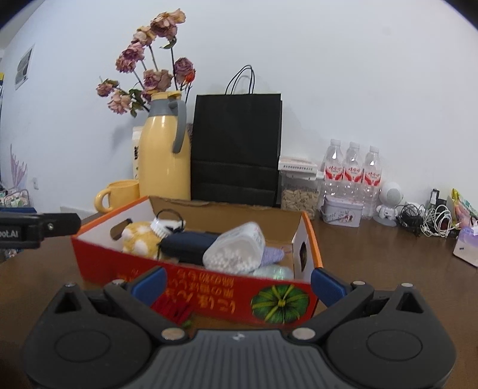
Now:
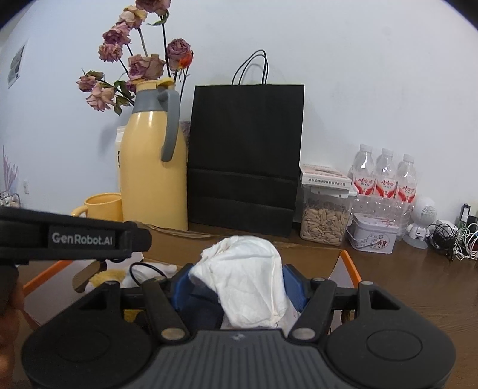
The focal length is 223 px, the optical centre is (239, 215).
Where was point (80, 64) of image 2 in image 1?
[92, 70]
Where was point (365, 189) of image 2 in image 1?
[335, 175]
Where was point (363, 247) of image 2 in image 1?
[332, 220]
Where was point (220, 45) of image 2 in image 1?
[216, 59]
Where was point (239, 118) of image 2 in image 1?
[231, 120]
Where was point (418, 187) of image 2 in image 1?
[384, 173]
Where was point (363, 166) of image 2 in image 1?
[334, 157]
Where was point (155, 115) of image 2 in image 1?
[167, 119]
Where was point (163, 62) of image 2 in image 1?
[171, 76]
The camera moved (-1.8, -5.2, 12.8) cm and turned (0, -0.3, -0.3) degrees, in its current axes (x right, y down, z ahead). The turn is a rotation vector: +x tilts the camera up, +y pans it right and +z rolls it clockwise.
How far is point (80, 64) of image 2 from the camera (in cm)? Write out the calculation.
Same point in image 1: (92, 70)
Lens distortion: too large to triangulate
Estimated depth ~ 59.6 cm
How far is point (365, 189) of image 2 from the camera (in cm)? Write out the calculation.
Same point in image 1: (335, 175)
Lens distortion: too large to triangulate
Estimated depth ~ 46.4 cm
